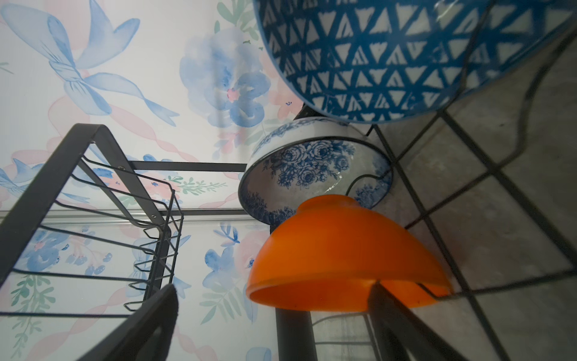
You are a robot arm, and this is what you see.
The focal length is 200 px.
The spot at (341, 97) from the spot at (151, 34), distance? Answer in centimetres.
27.5 cm.
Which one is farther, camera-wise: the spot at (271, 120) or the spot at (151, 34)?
The spot at (271, 120).
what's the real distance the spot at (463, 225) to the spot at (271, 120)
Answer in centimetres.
31.0 cm.
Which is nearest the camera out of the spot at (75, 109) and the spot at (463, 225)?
The spot at (463, 225).
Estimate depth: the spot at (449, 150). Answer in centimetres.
11.8 cm.
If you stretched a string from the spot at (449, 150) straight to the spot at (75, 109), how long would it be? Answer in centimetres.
48.9 cm.
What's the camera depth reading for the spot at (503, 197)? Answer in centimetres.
9.4 cm.
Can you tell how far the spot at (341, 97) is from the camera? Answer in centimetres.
10.9 cm.
